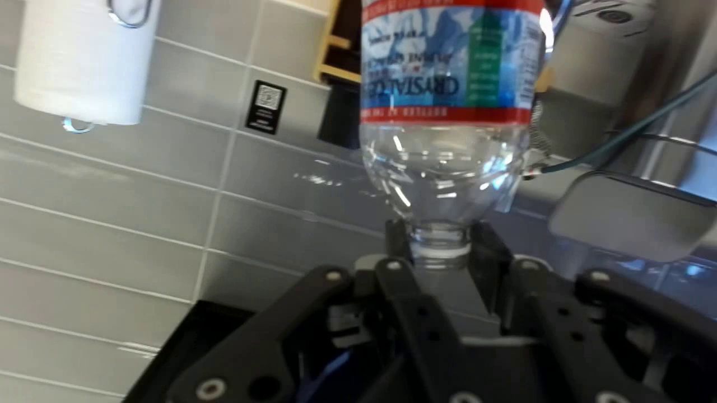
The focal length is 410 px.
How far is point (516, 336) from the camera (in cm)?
11.5
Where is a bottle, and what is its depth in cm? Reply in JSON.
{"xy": [451, 49], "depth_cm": 12.7}
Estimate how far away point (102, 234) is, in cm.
67.1
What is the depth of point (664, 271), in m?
0.743
